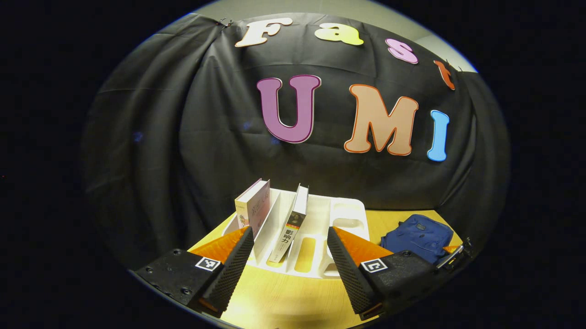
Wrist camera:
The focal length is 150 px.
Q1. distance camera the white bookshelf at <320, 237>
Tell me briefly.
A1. The camera is separated from the white bookshelf at <320, 237> by 458 mm.

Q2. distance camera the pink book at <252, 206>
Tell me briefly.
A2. The camera is separated from the pink book at <252, 206> by 317 mm.

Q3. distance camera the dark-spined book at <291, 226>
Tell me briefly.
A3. The camera is separated from the dark-spined book at <291, 226> by 279 mm.

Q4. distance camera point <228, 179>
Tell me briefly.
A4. The camera is separated from point <228, 179> by 678 mm.

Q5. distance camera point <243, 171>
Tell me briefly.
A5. The camera is separated from point <243, 171> by 680 mm.

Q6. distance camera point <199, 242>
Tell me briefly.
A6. The camera is separated from point <199, 242> by 350 mm.

